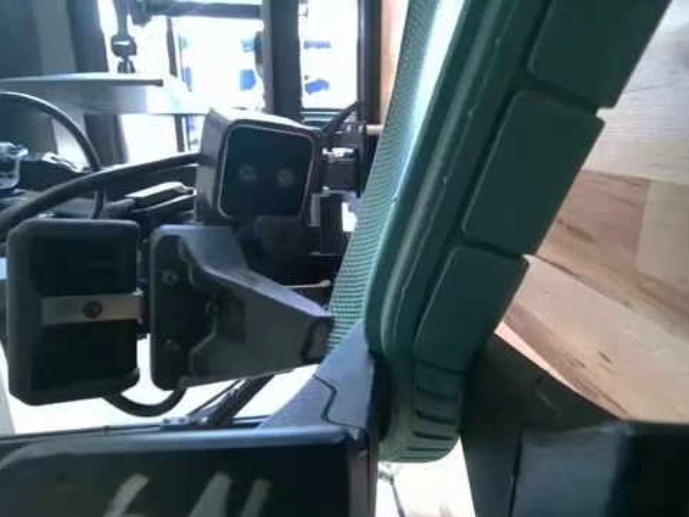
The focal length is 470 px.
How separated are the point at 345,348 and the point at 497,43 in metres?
0.057

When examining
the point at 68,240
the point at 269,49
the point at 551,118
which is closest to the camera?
the point at 551,118

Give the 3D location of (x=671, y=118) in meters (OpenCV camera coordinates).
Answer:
(0.101, -0.043, 0.136)

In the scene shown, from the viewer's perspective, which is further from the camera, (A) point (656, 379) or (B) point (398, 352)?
(A) point (656, 379)

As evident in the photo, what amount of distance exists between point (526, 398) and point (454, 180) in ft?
0.119

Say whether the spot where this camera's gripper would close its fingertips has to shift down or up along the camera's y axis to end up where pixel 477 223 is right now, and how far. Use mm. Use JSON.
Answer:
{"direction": "up", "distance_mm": 25}

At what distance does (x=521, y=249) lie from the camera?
8.1 centimetres

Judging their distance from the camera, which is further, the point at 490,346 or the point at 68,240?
the point at 68,240

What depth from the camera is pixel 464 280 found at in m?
0.082

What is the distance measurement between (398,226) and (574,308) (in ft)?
0.449

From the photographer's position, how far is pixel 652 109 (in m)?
0.143

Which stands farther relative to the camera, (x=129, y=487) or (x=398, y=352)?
(x=398, y=352)

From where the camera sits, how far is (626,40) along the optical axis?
0.067 m

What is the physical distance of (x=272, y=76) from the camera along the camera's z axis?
84.3cm

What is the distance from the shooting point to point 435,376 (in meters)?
0.088

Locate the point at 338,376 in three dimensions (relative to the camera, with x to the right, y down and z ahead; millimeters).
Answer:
(-1, 19, 76)

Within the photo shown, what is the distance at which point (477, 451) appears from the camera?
3.37 inches

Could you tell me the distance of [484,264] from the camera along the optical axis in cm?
8.1

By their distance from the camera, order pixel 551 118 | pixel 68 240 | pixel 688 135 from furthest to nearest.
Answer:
pixel 68 240 → pixel 688 135 → pixel 551 118

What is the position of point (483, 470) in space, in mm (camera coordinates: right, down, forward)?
(25, 39, 83)

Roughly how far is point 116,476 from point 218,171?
15.5 centimetres

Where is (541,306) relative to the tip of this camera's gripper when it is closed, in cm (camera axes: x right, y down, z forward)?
(7.6, 0.4, 10.6)

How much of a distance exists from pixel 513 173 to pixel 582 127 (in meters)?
0.013

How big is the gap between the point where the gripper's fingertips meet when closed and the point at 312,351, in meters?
0.052

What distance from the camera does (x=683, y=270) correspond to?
0.133m

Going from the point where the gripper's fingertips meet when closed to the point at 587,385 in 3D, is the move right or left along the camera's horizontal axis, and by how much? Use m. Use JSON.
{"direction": "right", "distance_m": 0.081}

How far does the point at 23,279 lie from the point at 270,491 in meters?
0.176
